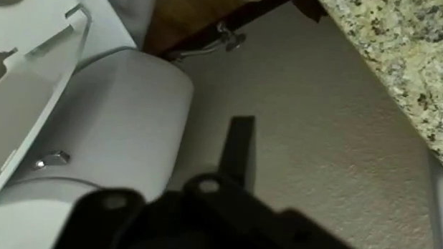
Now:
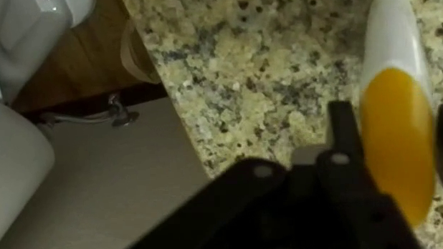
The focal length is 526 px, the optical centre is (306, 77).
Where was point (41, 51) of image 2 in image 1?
[150, 1]
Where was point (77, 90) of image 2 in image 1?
[185, 29]
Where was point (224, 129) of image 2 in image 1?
[358, 3]
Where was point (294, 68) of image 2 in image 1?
out of view
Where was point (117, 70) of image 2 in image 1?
[215, 1]
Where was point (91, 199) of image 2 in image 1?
[233, 112]
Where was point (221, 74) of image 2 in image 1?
out of view
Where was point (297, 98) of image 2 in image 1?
out of view
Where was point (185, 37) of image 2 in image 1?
out of view
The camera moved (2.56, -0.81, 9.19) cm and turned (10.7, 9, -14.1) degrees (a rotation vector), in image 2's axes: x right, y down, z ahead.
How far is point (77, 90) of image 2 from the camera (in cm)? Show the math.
Same point in image 1: (185, 29)
Lens distortion: small
Corrected for the turn = (185, 29) rotated by (-10.7, -9, 14.1) degrees = (100, 87)
Disparity in x = 100 - 77 = 23 px
Pixels from centre = 100 - 306 = -206 px
Depth = (focal length * move right - pixels from centre * move ahead) / disparity = (526 * 2.56 - (-206) * 9.19) / 23 = (1346.56 - (-1893.14)) / 23 = 3239.7 / 23 = 140.9 cm
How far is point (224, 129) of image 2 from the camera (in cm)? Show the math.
Same point in image 1: (358, 3)
Lens distortion: small
Corrected for the turn = (358, 3) rotated by (-10.7, -9, 14.1) degrees = (280, 106)
Disparity in x = 280 - 224 = 56 px
Pixels from centre = 280 - 306 = -26 px
Depth = (focal length * move right - pixels from centre * move ahead) / disparity = (526 * 2.56 - (-26) * 9.19) / 56 = (1346.56 - (-238.94)) / 56 = 1585.5 / 56 = 28.3 cm
